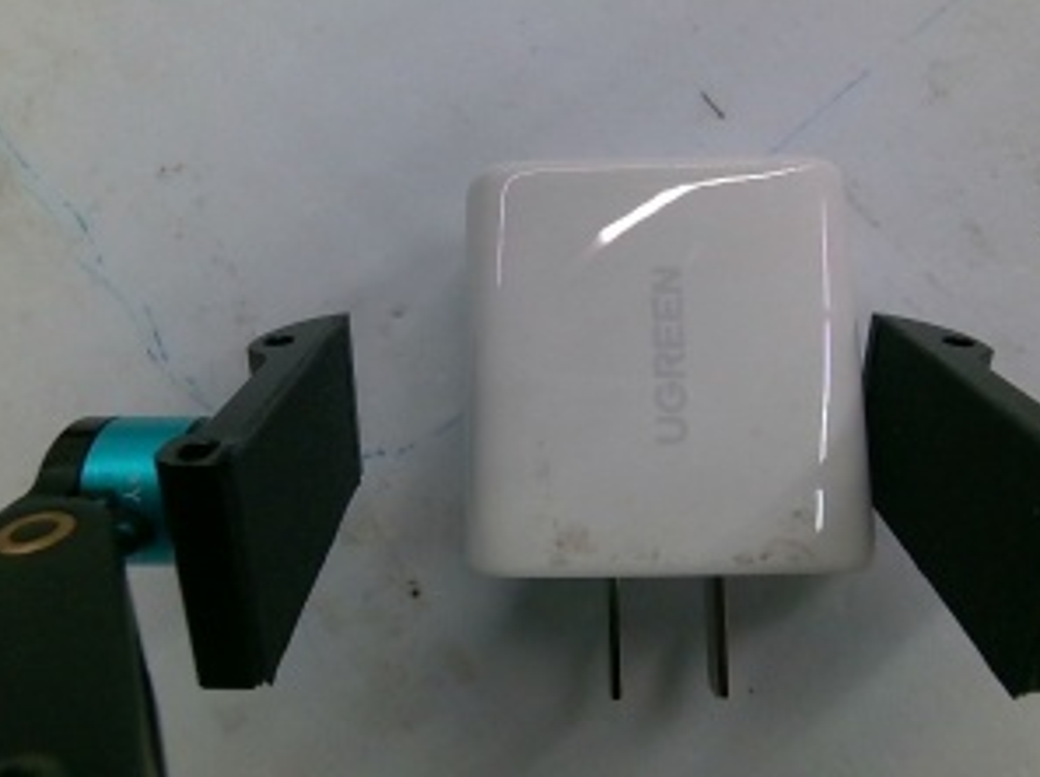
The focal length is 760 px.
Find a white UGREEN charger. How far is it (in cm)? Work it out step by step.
Position in the image: (670, 463)
Edge pixels: (471, 432), (863, 422)
Span in the image = √((863 - 471)² + (432 - 422)²) = 392 px
True span ≈ 4.5 cm
Depth = focal length × true span / span in the image = 760 × 4.5 / 392 = 8.7 cm
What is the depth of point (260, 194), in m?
0.120
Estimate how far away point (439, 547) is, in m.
0.110
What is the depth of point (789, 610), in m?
0.107
